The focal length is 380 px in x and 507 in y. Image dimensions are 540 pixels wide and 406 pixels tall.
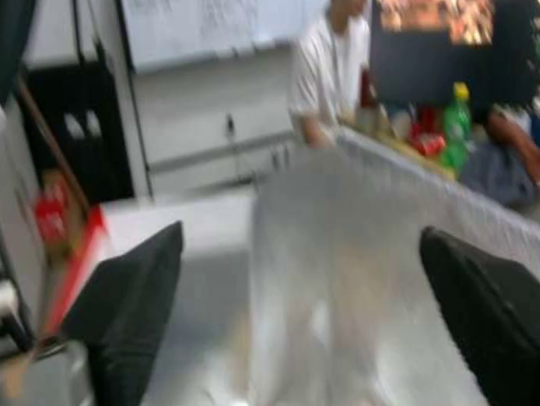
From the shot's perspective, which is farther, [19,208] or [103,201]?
[103,201]

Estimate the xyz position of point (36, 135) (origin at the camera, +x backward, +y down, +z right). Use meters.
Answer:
(-2.243, -0.296, -1.382)

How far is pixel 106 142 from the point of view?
2.394 metres

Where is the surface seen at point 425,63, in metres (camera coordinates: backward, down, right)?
(-1.089, -0.297, 0.443)

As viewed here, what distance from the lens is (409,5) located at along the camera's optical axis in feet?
3.497

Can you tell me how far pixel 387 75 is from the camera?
112.5cm

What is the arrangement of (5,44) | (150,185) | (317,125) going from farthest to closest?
(150,185) > (317,125) > (5,44)

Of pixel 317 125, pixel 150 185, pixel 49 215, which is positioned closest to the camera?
pixel 317 125

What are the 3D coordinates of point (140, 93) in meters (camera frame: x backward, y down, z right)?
(-2.388, -0.512, -0.810)

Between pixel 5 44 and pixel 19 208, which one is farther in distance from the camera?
pixel 19 208

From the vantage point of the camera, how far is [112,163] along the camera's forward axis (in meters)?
2.453

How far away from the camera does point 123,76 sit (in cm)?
232.1

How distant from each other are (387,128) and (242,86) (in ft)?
4.975

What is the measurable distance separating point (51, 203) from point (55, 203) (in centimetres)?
2.0

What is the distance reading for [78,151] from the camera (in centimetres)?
236.1

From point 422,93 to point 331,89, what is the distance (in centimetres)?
57.4

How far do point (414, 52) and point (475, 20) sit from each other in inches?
6.39

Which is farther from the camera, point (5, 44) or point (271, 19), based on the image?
point (271, 19)

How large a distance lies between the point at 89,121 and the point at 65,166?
25.3cm

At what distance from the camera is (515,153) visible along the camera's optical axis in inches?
40.54

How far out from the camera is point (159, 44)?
217.7 cm

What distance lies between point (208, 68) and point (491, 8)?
5.883 ft

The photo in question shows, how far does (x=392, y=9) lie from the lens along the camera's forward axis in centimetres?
107.7
